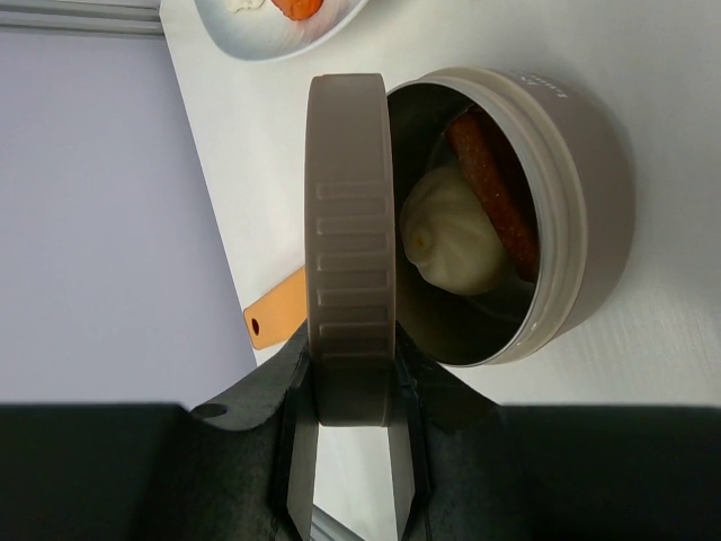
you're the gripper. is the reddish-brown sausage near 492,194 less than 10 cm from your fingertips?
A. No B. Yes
B
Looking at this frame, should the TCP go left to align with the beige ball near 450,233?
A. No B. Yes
A
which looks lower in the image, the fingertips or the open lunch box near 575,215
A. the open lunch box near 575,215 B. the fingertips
B
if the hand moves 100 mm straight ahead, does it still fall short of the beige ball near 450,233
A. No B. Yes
A
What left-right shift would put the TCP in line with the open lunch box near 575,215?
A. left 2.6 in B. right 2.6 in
B
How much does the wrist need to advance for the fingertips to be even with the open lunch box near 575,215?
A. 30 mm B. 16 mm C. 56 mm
B
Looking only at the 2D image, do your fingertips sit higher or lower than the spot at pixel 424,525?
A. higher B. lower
A
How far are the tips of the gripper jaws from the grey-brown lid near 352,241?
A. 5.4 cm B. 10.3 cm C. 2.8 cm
A
